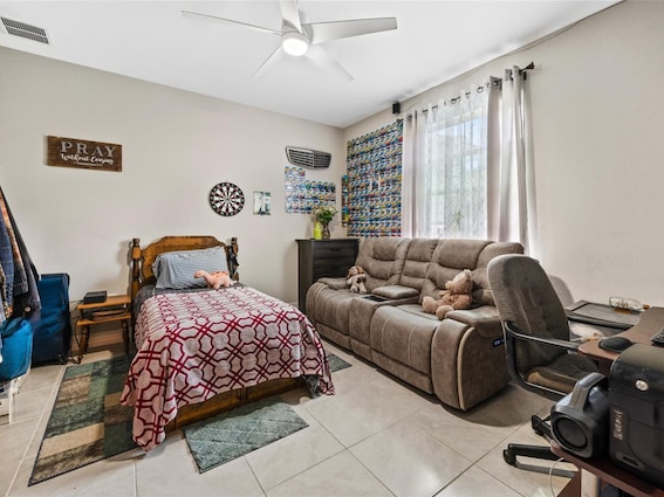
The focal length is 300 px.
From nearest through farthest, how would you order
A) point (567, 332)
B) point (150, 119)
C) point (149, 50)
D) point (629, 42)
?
point (567, 332)
point (629, 42)
point (149, 50)
point (150, 119)

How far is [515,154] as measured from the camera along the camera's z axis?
2.63m

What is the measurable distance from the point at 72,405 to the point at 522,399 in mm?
3199

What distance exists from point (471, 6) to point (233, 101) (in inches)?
111

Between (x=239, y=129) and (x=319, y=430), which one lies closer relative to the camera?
(x=319, y=430)

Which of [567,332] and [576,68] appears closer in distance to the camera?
[567,332]

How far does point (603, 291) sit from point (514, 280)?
4.06ft

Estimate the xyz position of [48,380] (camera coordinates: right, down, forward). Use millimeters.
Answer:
(-2303, 1079, 2548)

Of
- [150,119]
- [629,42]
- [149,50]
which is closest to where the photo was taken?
[629,42]

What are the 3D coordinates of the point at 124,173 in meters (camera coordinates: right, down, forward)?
(-2.21, -0.80, 3.32)

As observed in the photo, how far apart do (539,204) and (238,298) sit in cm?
272

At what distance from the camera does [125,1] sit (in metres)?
2.19

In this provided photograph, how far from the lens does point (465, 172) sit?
3.05 metres

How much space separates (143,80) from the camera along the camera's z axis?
3.37 metres

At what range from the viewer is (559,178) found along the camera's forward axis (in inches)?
95.6

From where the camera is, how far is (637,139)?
2017 millimetres

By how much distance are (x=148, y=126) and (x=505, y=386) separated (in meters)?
4.26

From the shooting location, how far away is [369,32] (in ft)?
6.85

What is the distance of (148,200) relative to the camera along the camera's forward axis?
3437mm

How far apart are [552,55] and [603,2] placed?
1.33ft

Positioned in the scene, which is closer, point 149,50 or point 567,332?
point 567,332

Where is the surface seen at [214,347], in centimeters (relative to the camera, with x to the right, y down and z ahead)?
(-74, 63, 196)

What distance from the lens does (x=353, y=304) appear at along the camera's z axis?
298 cm
